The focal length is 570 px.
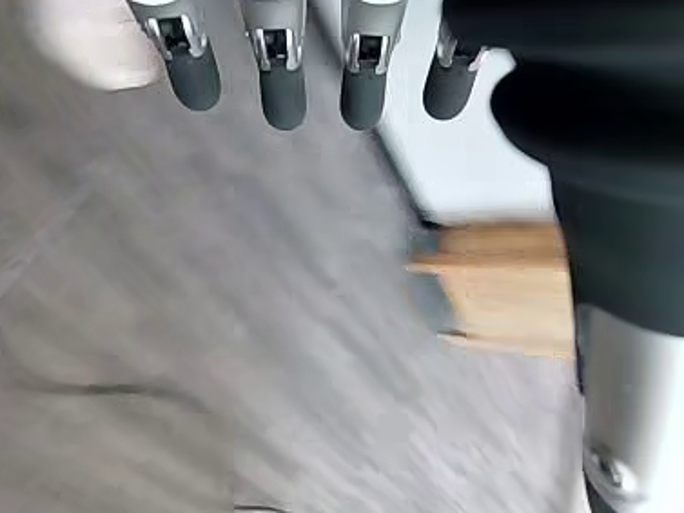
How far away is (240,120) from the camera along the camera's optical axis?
3.042 feet

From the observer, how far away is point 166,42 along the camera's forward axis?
5.83 inches

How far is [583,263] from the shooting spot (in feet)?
0.36

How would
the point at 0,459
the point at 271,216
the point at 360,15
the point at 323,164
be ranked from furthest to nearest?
the point at 323,164, the point at 271,216, the point at 0,459, the point at 360,15

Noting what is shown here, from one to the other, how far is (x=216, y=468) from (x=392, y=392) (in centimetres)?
55.3

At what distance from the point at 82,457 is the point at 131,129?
1.373 ft

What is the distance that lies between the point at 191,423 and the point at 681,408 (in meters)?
0.81

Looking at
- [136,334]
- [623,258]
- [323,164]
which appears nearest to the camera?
[623,258]

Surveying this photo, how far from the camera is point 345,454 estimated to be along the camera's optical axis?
1.18 metres

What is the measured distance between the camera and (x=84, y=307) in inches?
28.07

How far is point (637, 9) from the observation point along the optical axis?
63 millimetres

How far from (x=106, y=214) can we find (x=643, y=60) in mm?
748

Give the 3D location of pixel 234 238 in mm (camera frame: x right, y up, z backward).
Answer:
(-172, 30, -920)

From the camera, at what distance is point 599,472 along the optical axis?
5.78 inches

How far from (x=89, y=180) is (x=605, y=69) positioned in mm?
732

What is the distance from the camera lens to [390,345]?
133.8cm

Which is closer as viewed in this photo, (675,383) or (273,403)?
(675,383)

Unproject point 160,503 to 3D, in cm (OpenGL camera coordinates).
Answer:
(-25.0, -34.1, -80.7)

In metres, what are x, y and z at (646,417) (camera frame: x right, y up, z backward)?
(0.067, -0.035, -0.123)

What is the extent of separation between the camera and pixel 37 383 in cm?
66.6

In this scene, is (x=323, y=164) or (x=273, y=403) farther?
(x=323, y=164)

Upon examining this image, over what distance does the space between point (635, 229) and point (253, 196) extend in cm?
88.7
